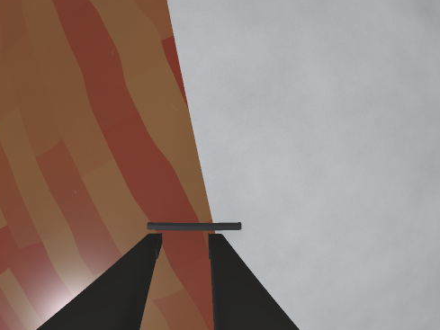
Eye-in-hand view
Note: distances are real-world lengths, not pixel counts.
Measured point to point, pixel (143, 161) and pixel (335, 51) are 12.1 cm apart.
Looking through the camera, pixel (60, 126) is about 13.1 cm away.
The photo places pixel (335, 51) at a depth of 12.8 cm.
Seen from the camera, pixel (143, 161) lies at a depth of 13.3 cm.
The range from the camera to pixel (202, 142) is 13.2 cm.
